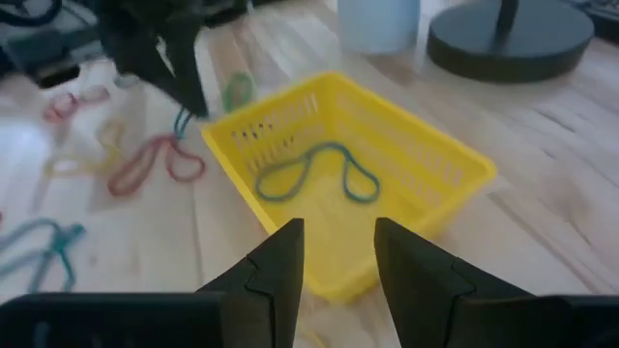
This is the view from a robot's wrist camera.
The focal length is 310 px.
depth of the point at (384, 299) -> 179 mm
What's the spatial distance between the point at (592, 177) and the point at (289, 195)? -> 213 mm
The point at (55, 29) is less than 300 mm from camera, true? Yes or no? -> Yes
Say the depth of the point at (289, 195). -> 240 mm
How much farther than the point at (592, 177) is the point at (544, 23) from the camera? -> 103 mm
